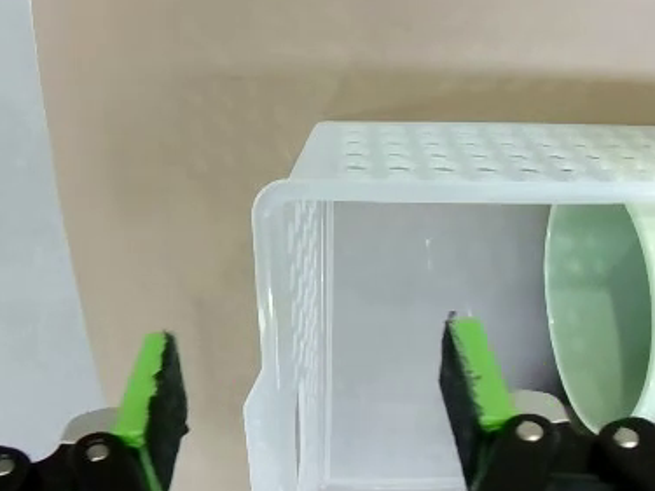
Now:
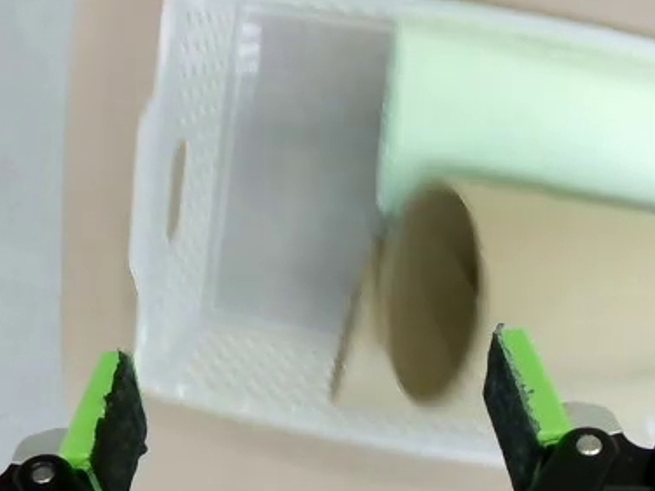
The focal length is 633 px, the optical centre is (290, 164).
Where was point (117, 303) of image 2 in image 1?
[207, 485]
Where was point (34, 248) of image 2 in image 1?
[25, 265]
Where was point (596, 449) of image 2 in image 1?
on the gripper
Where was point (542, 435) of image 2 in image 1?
on the gripper
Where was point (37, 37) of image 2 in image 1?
out of view
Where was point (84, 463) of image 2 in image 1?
on the gripper
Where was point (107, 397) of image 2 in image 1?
on the gripper
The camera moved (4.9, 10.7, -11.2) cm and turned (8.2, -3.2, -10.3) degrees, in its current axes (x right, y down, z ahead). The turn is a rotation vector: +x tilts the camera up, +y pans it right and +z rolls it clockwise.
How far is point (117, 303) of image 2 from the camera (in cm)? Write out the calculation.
Match in image 1: (207, 485)
Lens distortion: too large to triangulate
Estimated depth ≈ 38.0 cm
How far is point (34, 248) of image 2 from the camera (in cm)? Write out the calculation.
Match in image 1: (25, 265)
Lens distortion: too large to triangulate
Estimated depth ≈ 143.0 cm
